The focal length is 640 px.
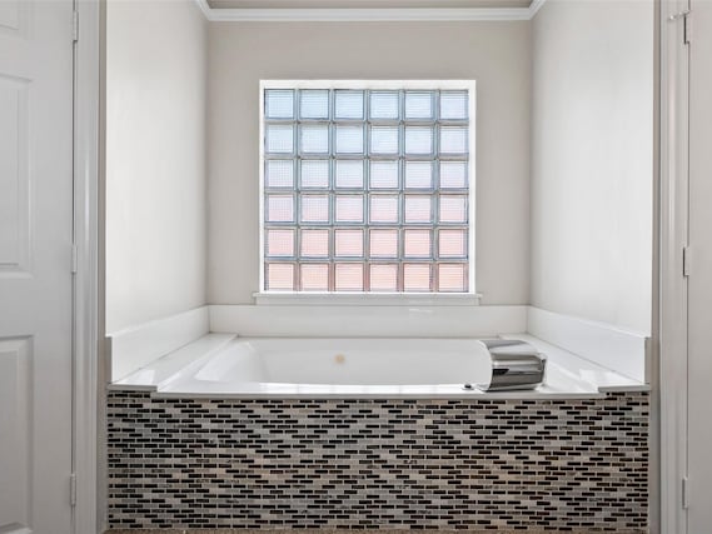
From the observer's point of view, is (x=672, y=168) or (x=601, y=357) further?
(x=601, y=357)

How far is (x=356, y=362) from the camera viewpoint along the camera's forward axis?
3.45 meters

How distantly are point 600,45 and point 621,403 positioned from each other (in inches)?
58.9

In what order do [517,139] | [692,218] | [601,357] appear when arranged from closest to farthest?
1. [692,218]
2. [601,357]
3. [517,139]

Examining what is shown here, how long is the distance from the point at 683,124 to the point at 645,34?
38 centimetres

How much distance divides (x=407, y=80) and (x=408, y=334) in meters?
1.48

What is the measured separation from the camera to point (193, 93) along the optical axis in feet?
11.2

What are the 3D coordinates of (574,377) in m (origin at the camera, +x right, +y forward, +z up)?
(0.83, 2.45, -0.42)

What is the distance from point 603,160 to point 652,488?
4.27 feet

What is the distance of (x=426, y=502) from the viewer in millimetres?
2276

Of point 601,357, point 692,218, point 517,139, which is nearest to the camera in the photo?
point 692,218

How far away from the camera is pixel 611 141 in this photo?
2.62 m

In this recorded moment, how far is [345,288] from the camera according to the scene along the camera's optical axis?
388cm

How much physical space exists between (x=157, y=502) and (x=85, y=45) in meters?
1.61

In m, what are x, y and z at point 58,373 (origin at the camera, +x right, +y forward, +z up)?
(-0.99, 2.12, -0.35)

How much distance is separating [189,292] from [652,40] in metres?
2.41

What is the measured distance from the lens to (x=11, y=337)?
1.99m

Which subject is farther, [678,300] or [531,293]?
[531,293]

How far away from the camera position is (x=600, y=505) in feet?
7.48

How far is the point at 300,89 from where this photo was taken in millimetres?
3825

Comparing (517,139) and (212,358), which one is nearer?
(212,358)

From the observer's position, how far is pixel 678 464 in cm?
220

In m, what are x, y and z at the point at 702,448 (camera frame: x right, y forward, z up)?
(1.15, 2.15, -0.60)
